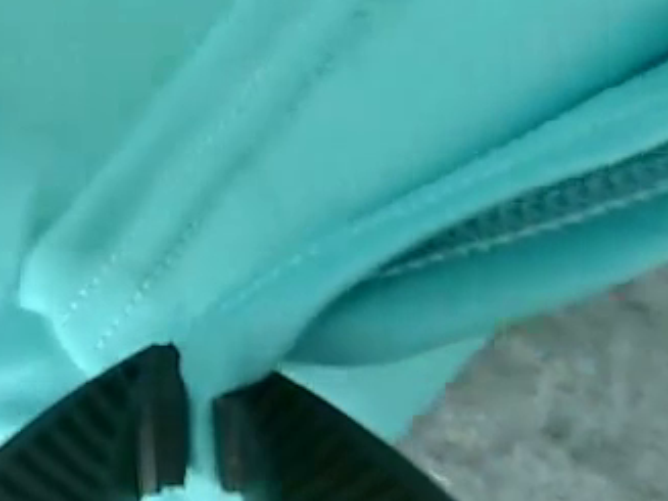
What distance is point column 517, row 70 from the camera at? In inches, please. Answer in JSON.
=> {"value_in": 4.9}
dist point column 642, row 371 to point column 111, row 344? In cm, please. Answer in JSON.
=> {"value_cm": 9.0}
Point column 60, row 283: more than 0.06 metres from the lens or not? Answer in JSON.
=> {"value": true}
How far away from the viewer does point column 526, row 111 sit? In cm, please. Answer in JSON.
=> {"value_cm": 12.7}
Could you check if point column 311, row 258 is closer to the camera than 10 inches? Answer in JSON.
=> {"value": true}
